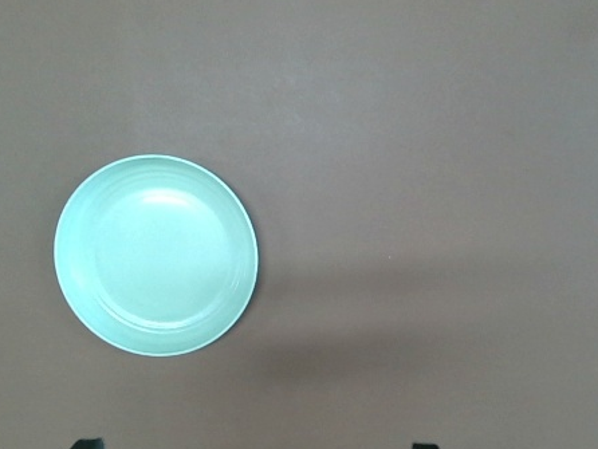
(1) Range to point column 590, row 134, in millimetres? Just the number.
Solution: 513
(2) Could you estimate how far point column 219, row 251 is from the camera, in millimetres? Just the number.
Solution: 520
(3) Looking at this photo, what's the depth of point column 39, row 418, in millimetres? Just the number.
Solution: 541
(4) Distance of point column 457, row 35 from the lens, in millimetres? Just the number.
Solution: 506
